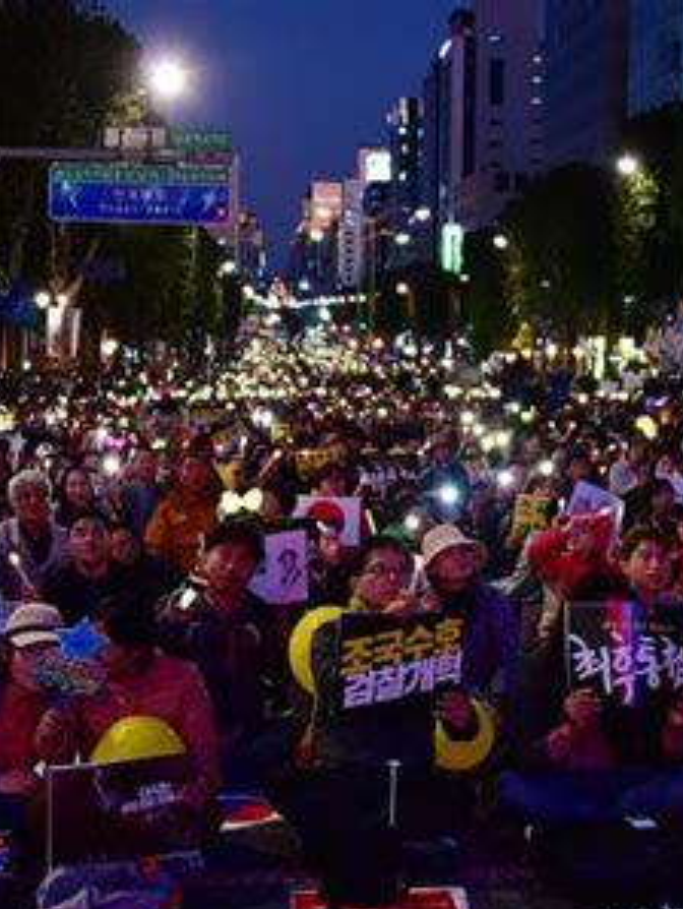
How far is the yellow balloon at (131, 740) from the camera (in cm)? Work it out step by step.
Opposite edges: (89, 756), (184, 744)
Physical span ≈ 39.0 cm
Span in the image = √((184 − 89)² + (756 − 744)²) = 96 px
Focal length ≈ 1760 px
Depth = focal length × physical span ÷ span in the image = 1760 × 39.0 ÷ 96 = 715.0 cm
